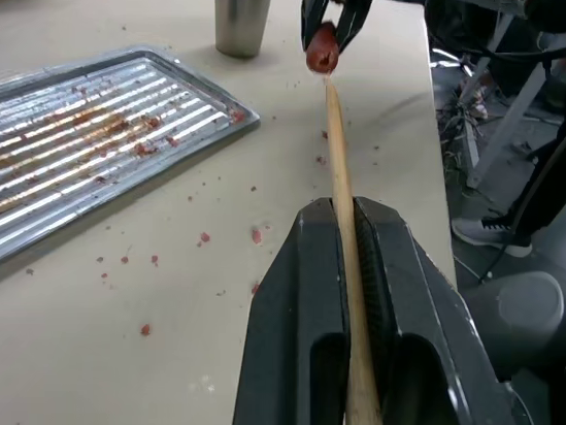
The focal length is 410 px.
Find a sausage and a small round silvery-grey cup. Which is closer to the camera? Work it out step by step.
Sausage: pixel (322, 52), depth ≈ 24.3 cm
Small round silvery-grey cup: pixel (241, 5), depth ≈ 39.8 cm
Comparison: 24.3 < 39.8
Closer to the camera: sausage
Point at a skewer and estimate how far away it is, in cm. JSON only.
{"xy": [338, 169], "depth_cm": 10.9}
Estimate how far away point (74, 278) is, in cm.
20.5
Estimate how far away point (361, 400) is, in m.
0.065
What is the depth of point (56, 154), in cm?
26.2
